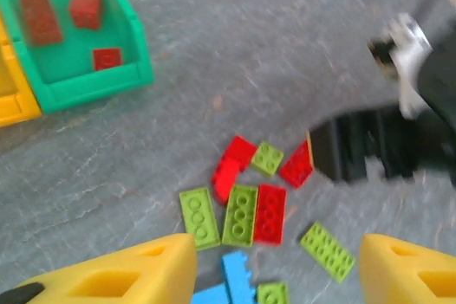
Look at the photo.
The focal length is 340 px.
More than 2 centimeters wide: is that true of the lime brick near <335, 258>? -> Yep
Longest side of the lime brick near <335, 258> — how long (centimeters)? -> Estimated 7 centimeters.
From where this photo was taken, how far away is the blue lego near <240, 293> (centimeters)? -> About 33 centimeters from the camera.
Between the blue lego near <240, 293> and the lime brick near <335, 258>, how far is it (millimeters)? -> Roughly 121 millimeters in a straight line.
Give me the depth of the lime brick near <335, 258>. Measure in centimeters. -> It's 39 centimeters away.
